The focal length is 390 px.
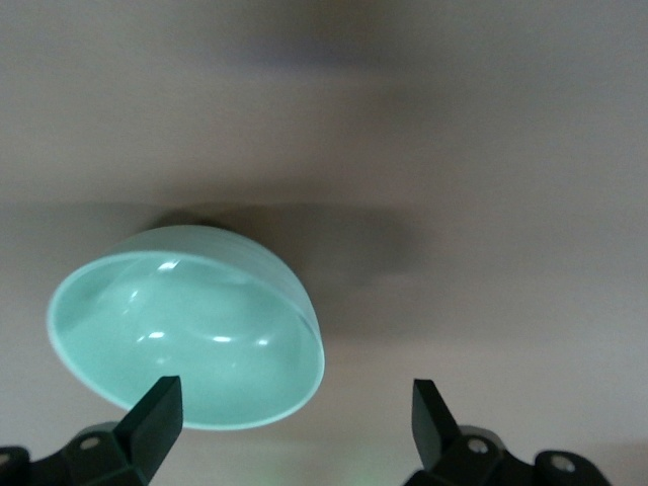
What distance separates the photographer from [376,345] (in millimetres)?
268

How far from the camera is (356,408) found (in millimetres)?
314

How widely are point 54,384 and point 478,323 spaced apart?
1.068ft

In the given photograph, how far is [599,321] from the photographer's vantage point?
0.812 feet

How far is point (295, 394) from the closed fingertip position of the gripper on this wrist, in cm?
6.3

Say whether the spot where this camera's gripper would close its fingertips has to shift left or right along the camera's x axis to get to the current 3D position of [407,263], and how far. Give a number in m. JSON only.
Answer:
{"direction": "right", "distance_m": 0.057}

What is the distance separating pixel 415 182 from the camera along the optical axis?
0.636 feet

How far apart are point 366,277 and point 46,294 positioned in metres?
0.20

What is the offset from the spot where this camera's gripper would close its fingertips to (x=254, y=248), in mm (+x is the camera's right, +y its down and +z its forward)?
(-23, -58, 23)

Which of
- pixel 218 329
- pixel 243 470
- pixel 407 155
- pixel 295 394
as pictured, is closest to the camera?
pixel 407 155

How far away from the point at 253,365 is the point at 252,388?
0.046ft

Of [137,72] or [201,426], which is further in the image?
[201,426]

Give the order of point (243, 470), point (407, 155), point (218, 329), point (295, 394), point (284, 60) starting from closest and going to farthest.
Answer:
point (284, 60) < point (407, 155) < point (295, 394) < point (218, 329) < point (243, 470)

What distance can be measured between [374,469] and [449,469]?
1.074 ft

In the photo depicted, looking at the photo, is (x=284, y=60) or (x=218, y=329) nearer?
(x=284, y=60)

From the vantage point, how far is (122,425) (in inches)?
4.52

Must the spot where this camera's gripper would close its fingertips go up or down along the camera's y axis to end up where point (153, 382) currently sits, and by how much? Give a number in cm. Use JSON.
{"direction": "down", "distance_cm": 2.5}

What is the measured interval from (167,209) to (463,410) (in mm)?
267

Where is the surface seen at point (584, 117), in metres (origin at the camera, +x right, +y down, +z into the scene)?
(0.115, -0.056, 0.172)

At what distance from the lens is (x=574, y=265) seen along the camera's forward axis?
8.72 inches

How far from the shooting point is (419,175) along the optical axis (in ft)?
0.63

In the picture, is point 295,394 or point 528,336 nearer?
point 295,394

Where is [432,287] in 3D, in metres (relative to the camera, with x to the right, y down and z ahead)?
(0.063, 0.025, 0.234)

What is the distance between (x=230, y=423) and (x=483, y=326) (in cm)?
17.0

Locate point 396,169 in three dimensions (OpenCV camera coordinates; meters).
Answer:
(0.034, -0.036, 0.190)

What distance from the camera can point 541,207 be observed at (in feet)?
0.65

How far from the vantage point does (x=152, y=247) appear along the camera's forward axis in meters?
0.17
